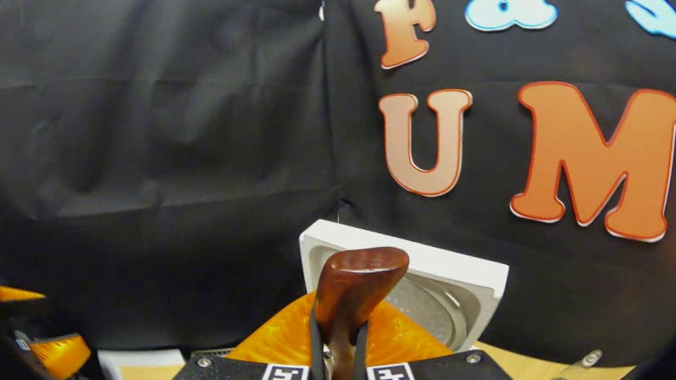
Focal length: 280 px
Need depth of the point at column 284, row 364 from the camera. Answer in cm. Its depth is about 7.6 cm.
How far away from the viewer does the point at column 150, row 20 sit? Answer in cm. Roughly 55.4 cm.
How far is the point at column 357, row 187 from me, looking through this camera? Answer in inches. The point at column 357, row 187 sits about 31.7 in away.
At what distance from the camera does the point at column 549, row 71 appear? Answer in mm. It's about 345 mm away.
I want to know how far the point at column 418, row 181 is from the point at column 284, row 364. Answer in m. About 0.602 m.
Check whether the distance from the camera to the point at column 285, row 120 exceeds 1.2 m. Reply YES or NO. NO
